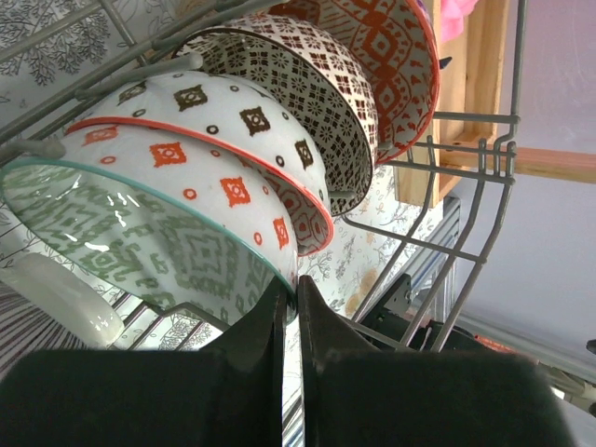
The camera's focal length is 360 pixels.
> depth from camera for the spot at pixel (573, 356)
692mm.
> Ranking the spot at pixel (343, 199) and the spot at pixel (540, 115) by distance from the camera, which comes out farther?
The spot at pixel (540, 115).
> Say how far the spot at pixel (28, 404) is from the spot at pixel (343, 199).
175mm.
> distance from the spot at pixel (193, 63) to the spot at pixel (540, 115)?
580mm.
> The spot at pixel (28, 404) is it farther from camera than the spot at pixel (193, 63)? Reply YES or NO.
NO.
